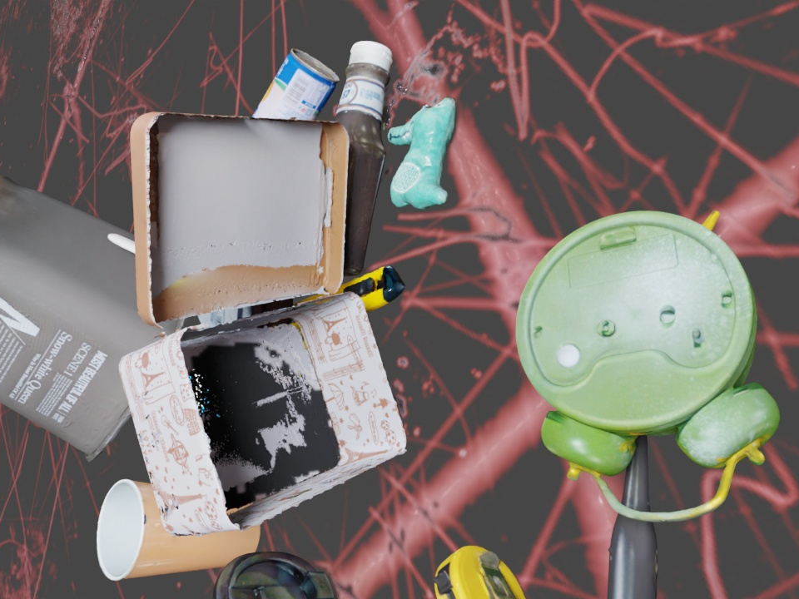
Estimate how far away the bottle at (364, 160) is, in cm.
64.1
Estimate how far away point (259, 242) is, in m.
0.473
